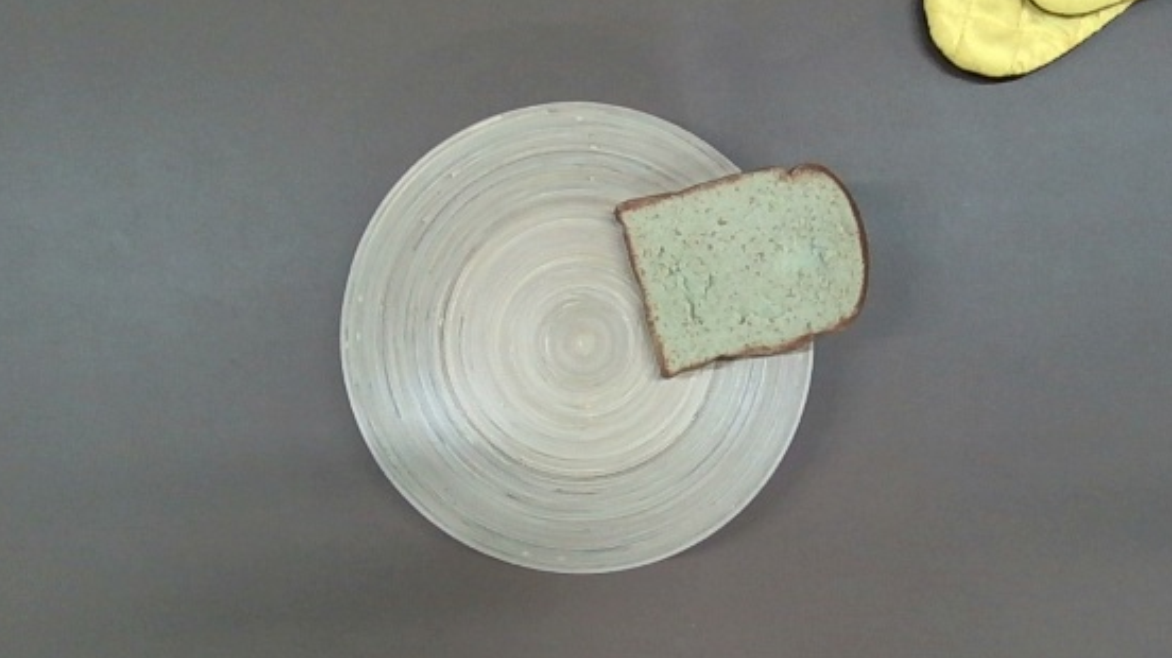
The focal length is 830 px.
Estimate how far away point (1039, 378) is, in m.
0.550
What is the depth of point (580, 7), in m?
0.540
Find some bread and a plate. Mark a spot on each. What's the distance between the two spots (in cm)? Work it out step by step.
Bread: at (750, 264), depth: about 49.8 cm
Plate: at (514, 406), depth: about 55.6 cm
Difference across the image: about 17.5 cm
Depth difference = 55.6 - 49.8 = 5.8 cm
Straight-line distance = sqrt(difference across the image^2 + depth difference^2) = sqrt(17.5^2 + 5.8^2) = 18.4 cm
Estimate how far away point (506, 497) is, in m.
0.550
